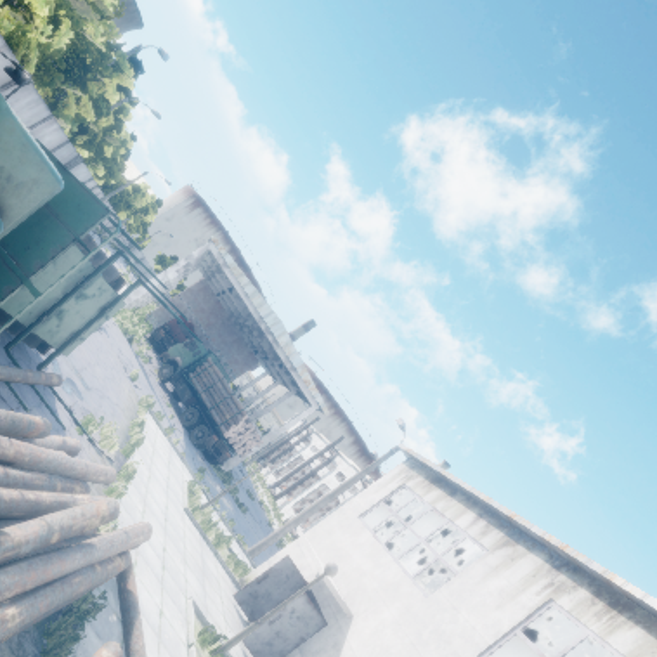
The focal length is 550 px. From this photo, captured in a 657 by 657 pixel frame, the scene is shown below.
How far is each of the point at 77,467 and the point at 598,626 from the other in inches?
418

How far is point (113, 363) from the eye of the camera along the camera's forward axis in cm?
2333

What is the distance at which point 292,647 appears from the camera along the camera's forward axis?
52.8 ft

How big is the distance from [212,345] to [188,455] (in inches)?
1166

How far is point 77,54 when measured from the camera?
1826 cm

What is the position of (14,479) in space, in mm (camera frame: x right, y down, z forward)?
(-3931, 1874, 6489)

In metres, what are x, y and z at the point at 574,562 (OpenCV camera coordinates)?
(5.36, 5.21, 13.85)

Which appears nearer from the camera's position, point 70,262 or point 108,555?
point 108,555

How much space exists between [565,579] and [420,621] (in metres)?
3.59

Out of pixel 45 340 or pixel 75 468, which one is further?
pixel 45 340

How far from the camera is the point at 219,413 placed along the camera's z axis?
3288cm

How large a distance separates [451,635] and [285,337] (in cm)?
2497

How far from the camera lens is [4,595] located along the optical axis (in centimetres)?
524

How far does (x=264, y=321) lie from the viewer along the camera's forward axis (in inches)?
1463

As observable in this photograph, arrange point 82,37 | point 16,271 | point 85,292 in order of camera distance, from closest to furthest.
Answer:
point 16,271 < point 85,292 < point 82,37

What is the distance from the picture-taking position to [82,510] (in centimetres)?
686

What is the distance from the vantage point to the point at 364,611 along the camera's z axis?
52.7ft

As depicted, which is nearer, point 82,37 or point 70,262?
point 70,262

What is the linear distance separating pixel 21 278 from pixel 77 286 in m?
4.43

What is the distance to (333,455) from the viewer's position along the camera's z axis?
247ft

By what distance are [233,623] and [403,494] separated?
8.52m

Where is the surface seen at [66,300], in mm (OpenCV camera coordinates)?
(-5966, -640, 11766)

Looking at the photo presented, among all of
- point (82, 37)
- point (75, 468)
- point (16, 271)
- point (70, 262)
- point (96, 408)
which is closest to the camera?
point (16, 271)
